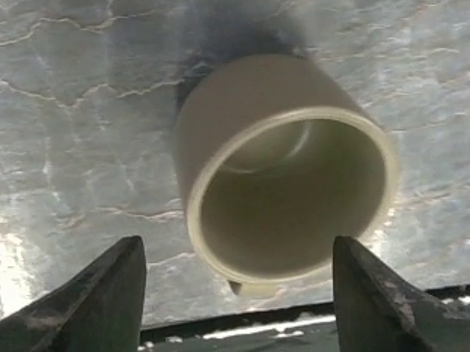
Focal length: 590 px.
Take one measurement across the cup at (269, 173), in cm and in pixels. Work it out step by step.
Real size ≈ 6.2 cm
Edges: (195, 248), (347, 96)
Size in the image = √((347 - 195)² + (248 - 96)²) = 215 px
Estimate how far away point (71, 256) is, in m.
0.233
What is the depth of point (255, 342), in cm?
29.2
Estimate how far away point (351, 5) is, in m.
0.201
